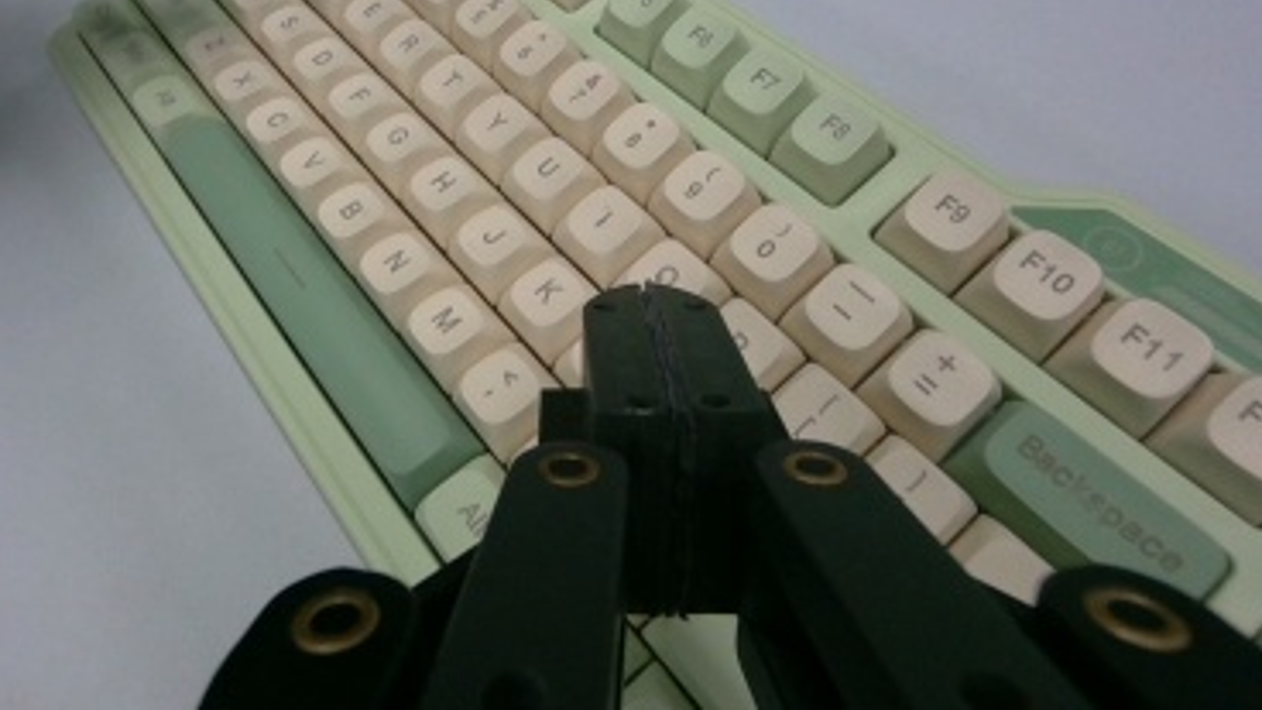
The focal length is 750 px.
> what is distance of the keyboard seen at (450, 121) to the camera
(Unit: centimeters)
17.7 centimeters
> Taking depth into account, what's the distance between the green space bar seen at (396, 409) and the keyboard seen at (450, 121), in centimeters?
7.2 centimeters
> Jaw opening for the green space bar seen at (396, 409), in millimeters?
17 millimeters
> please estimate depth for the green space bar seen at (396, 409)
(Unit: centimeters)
14.3 centimeters
